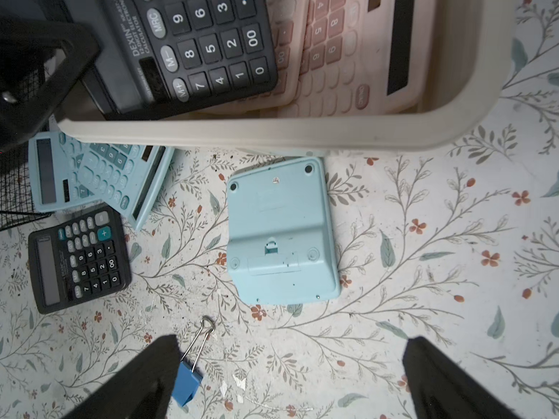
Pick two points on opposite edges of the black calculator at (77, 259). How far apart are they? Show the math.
True span ≈ 11.8 cm
Edges: (65, 222), (90, 299)
Apparent span = sqrt((90 - 65)^2 + (299 - 222)^2) = 81 px
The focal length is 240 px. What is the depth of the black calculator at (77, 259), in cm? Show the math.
Distance from the camera = focal length * true span / apparent span = 240 * 11.8 / 81 = 35.0 cm
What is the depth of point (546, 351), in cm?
20.2
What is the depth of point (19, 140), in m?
0.145
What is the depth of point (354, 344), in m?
0.253
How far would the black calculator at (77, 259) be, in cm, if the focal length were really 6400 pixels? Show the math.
Distance from the camera = focal length * true span / apparent span = 6400 * 11.8 / 81 = 932.3 cm
